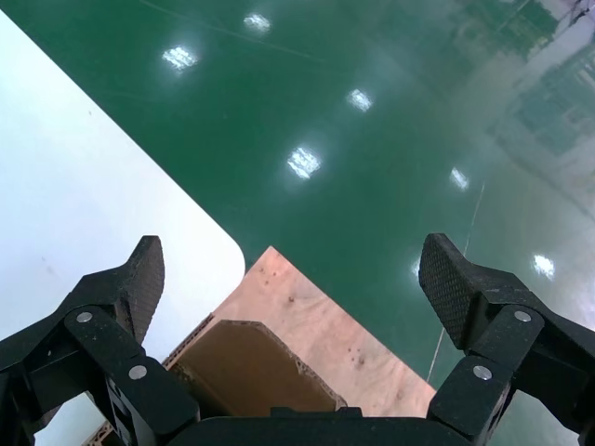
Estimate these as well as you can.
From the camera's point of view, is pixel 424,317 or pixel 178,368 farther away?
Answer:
pixel 424,317
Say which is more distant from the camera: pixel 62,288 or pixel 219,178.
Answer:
pixel 219,178
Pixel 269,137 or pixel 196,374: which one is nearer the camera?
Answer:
pixel 196,374
